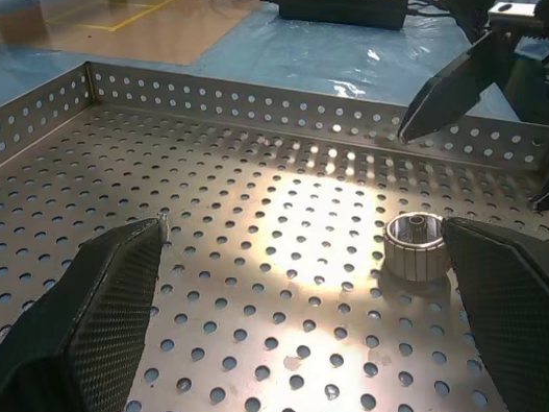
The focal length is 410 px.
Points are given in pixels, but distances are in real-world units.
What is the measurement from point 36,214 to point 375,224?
21.1 cm

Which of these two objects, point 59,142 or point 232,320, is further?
point 59,142

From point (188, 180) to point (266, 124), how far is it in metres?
0.10

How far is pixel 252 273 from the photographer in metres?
0.22

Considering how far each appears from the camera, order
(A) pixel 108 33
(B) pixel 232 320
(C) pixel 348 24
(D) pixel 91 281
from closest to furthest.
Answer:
(D) pixel 91 281
(B) pixel 232 320
(A) pixel 108 33
(C) pixel 348 24

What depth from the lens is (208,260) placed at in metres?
0.23

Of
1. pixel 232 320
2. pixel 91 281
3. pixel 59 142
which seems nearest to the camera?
pixel 91 281

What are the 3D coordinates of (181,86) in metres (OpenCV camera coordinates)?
(-0.080, -0.104, 0.350)

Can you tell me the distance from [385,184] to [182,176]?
0.14 m

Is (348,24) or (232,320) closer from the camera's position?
(232,320)

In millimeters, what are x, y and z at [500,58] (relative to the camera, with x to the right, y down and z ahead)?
(119, -78, 218)

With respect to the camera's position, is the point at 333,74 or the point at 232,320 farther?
the point at 333,74

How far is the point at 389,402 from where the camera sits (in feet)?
0.55

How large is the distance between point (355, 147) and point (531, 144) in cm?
12.7

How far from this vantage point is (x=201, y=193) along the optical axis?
27.6cm

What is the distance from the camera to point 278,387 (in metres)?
0.17

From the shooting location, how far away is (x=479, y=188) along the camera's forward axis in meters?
0.29

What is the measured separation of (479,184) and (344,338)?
17.7 centimetres

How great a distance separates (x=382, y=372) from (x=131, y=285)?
0.14 m

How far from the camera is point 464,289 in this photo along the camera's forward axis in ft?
0.31

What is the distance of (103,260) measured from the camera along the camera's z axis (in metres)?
0.07

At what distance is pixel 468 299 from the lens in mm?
92

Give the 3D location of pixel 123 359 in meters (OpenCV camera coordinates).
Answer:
(-0.028, 0.028, 0.075)
